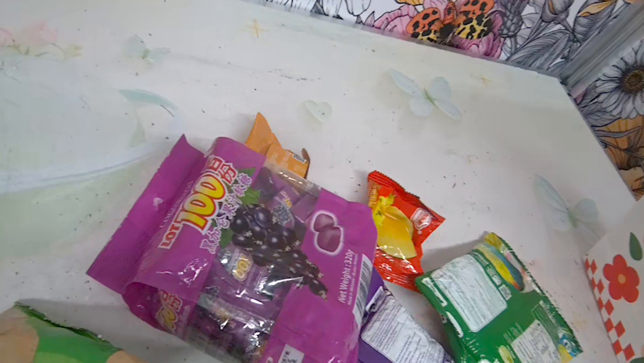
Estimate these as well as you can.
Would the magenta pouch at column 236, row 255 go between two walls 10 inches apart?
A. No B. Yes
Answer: B
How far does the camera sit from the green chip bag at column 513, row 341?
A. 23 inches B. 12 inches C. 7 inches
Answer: B
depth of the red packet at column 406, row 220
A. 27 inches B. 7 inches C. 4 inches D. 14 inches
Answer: D
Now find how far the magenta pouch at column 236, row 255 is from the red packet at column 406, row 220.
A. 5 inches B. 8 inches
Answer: B
